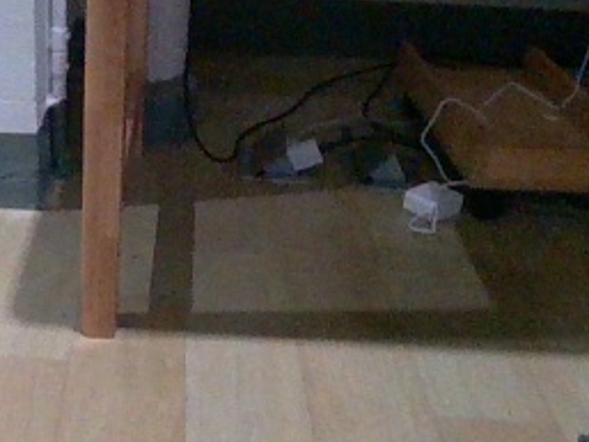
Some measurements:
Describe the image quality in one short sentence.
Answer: The image is grainy and rather blurry, with little fine detail.
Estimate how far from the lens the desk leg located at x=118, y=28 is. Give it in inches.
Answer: 31.3 inches
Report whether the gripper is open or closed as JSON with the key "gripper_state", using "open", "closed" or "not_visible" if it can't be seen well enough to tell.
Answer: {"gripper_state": "not_visible"}
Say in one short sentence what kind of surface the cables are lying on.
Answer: They are lying on a light wood-look floor.
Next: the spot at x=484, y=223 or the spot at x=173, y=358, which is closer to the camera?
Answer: The spot at x=173, y=358
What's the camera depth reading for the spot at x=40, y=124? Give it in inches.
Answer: 42.9 inches
